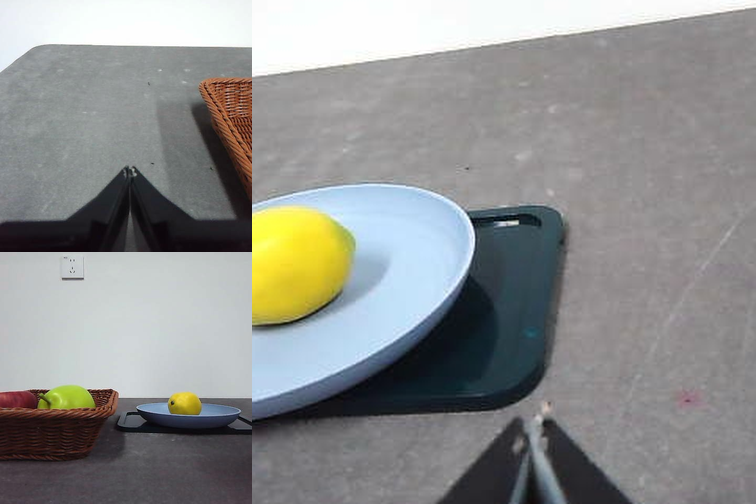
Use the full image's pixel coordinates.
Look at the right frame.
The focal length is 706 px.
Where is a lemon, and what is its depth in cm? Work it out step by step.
Location: (270, 263)
Edge pixels: (271, 208), (271, 324)
Apparent span = 324 − 208 = 116 px
Real span ≈ 5.7 cm
Depth = focal length × real span ÷ apparent span = 706 × 5.7 ÷ 116 = 34.7 cm
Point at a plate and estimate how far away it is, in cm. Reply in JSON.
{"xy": [411, 280], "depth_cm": 36.9}
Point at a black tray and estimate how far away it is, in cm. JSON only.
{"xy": [502, 325], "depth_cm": 33.7}
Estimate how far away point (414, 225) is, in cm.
40.1
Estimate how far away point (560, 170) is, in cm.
47.0
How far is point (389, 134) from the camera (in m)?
0.571
